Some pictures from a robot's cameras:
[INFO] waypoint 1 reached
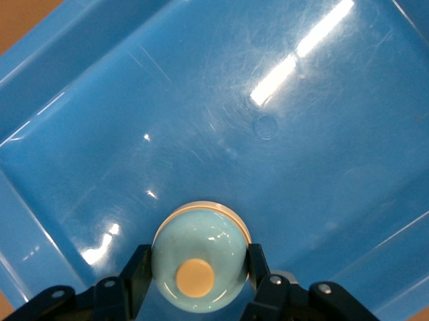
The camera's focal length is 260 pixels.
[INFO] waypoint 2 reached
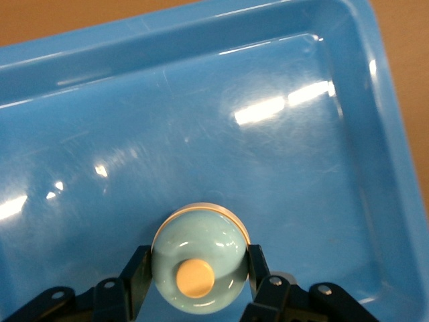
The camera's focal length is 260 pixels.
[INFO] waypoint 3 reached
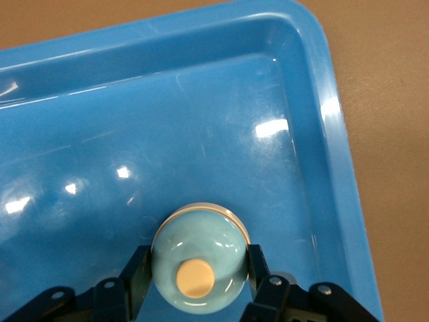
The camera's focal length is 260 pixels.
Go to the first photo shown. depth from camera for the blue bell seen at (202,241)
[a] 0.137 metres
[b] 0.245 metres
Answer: [a] 0.137 metres
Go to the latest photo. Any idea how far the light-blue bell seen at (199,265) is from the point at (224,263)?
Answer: 0.014 metres
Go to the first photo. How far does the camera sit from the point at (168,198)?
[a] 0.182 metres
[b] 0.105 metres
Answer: [a] 0.182 metres
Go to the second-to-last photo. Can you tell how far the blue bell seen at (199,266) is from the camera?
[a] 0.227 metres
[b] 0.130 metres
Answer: [b] 0.130 metres
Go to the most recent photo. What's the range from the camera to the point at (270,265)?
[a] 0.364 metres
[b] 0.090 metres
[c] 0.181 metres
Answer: [c] 0.181 metres
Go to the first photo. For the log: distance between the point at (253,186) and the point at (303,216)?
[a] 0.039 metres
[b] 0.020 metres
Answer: [a] 0.039 metres
